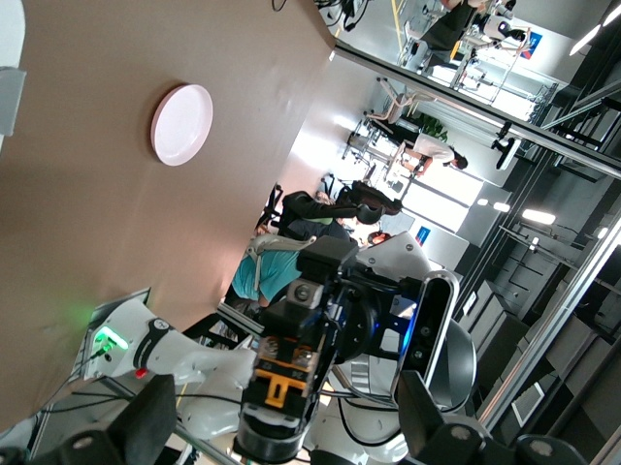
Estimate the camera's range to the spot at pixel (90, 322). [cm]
89.2 centimeters.

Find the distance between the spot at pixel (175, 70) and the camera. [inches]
29.6 inches.

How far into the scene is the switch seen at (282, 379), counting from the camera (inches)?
10.1 inches.

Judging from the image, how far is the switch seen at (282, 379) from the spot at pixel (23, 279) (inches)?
25.2 inches.

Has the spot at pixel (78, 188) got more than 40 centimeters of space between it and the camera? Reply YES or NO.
YES.

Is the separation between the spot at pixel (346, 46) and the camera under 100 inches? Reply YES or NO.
YES.

